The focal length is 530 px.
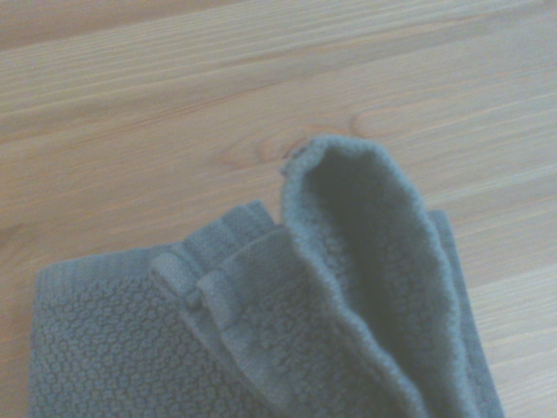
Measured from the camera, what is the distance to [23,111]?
286mm

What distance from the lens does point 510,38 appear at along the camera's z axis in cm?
31.9

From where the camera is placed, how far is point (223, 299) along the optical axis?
0.742ft

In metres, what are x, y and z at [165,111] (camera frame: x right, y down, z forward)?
(-0.061, -0.058, 0.292)

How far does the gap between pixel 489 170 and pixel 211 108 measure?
6.16 inches

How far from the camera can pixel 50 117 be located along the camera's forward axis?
0.286 meters

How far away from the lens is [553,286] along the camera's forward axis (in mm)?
269

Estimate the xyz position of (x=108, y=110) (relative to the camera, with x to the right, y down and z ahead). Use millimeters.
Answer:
(-92, -58, 290)

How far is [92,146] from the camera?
28.2 cm

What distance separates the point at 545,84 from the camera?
0.309 m

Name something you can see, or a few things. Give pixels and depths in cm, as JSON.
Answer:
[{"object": "towel", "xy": [261, 347], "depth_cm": 22.3}, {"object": "table", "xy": [175, 104], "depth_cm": 29.4}]

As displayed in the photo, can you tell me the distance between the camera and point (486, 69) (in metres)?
0.311

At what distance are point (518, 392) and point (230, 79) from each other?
0.721ft

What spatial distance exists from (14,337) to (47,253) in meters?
0.042

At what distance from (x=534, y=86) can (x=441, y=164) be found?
7.8 cm
